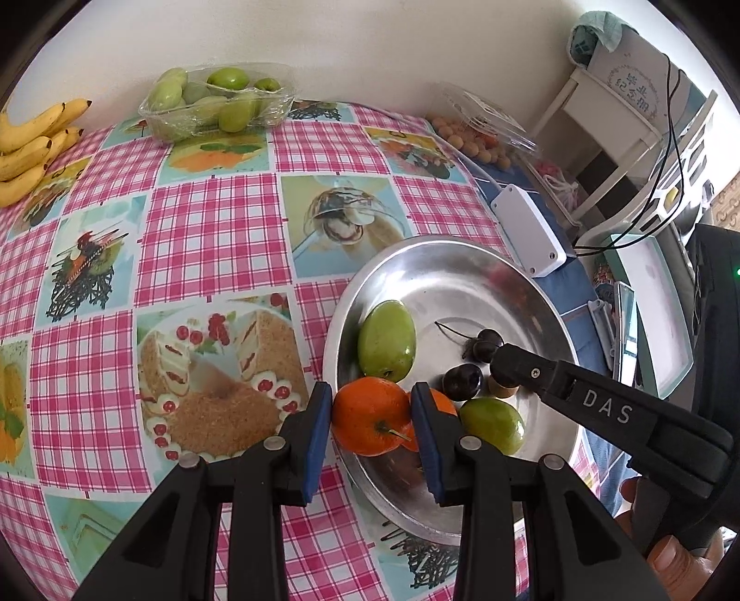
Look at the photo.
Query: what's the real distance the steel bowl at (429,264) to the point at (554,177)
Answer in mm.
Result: 484mm
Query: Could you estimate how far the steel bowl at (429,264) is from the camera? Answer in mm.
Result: 226mm
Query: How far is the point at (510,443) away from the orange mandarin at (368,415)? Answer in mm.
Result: 120mm
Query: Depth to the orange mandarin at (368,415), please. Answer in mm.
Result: 113mm
